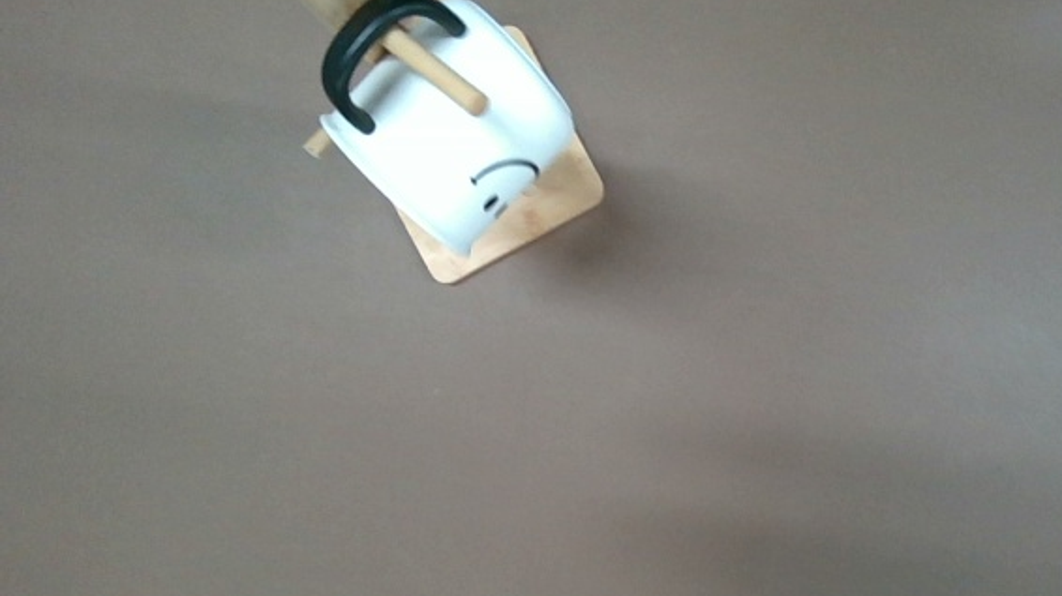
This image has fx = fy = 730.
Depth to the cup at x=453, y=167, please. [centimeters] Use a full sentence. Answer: In this image, the depth of the cup at x=453, y=167 is roughly 31.5 cm.
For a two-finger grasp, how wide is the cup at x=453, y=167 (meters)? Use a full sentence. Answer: A grasp on the cup at x=453, y=167 requires a jaw opening of about 0.099 m.
